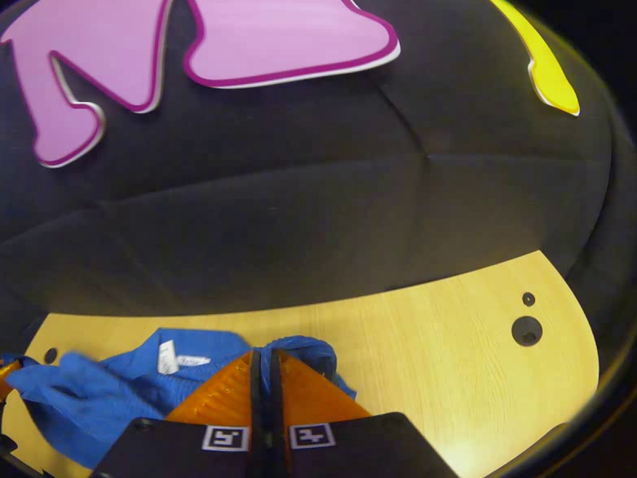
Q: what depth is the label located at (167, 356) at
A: Around 308mm
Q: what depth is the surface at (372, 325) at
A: Around 347mm
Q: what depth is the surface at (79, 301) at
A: Around 333mm
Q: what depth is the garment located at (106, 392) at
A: Around 213mm
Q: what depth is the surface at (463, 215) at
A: Around 303mm
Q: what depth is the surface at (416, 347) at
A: Around 304mm
